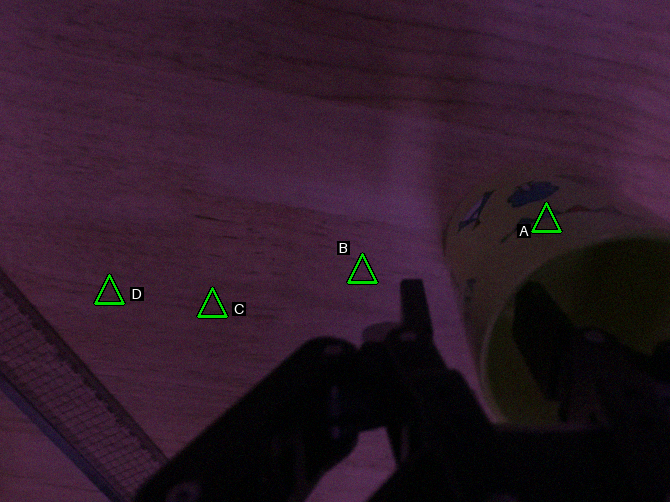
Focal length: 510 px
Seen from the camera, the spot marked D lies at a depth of 27 centimetres.
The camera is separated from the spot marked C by 27 centimetres.
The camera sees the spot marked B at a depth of 25 centimetres.
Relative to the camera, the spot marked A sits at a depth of 17 centimetres.
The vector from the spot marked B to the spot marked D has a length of 13 centimetres.
